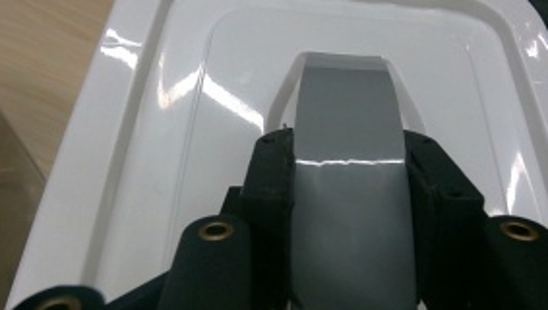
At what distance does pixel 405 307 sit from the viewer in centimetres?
8.6

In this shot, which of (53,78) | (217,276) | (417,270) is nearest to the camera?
(217,276)

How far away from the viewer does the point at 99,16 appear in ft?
1.279

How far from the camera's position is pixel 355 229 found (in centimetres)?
9.0

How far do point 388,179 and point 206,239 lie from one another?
0.041m

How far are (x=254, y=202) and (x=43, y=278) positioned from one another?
0.216ft

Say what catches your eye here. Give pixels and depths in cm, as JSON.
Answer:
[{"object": "grey handle strap", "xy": [347, 223], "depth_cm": 9.0}]

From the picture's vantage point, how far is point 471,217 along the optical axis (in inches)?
3.03

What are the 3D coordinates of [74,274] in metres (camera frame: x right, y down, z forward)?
(-0.051, 0.030, 0.113)

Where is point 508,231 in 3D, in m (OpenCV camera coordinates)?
(0.042, 0.014, 0.073)

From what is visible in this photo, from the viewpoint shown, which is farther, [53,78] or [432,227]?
[53,78]

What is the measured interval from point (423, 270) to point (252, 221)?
0.036 m

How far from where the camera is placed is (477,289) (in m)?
0.076

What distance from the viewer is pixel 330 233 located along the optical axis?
0.090 metres

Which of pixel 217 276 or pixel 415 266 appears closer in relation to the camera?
pixel 217 276

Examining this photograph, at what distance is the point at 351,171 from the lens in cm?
9.3

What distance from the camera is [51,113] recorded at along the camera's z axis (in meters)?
0.336

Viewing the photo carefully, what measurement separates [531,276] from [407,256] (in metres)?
0.029
